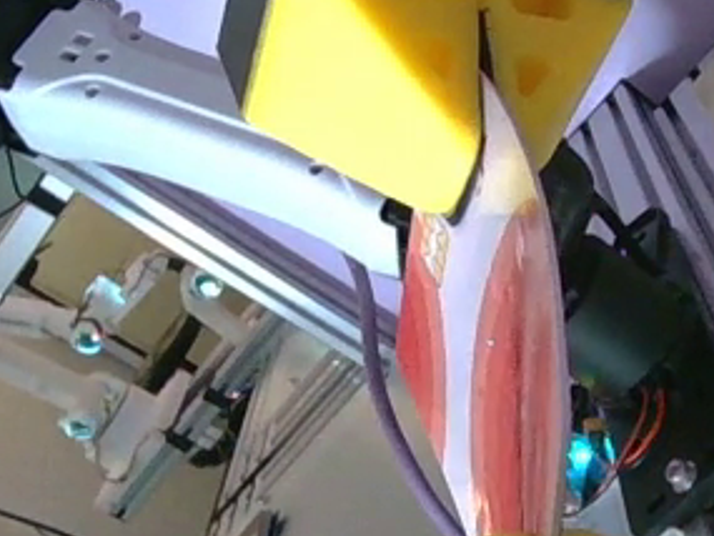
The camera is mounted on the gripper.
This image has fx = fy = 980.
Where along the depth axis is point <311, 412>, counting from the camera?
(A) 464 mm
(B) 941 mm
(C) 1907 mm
(B)

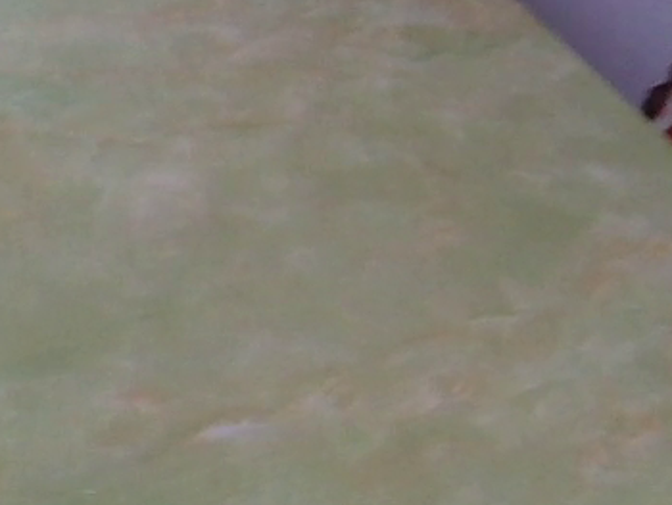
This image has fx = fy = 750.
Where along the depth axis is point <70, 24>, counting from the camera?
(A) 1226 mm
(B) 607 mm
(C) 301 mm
(C)

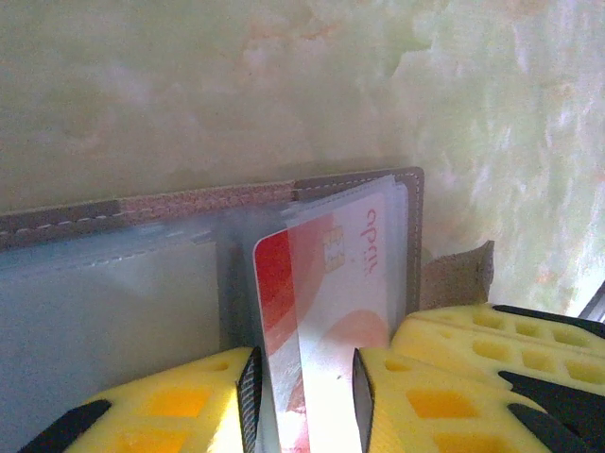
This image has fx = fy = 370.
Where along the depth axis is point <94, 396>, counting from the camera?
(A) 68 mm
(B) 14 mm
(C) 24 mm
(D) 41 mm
(A)

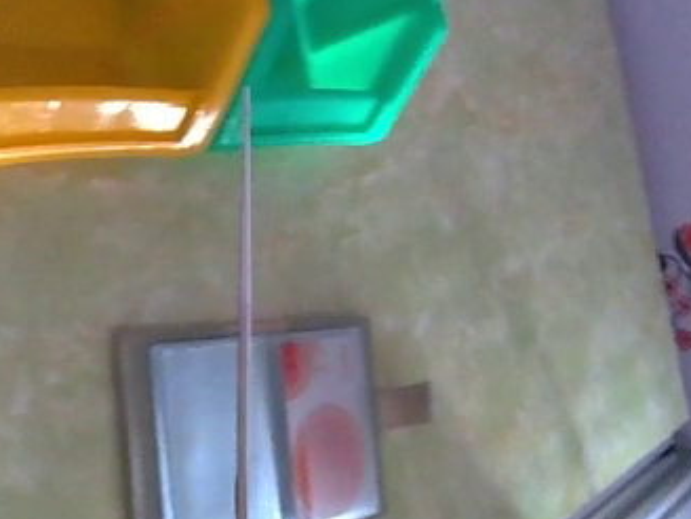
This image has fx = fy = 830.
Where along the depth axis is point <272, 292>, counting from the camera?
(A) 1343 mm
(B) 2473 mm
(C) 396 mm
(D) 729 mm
(C)

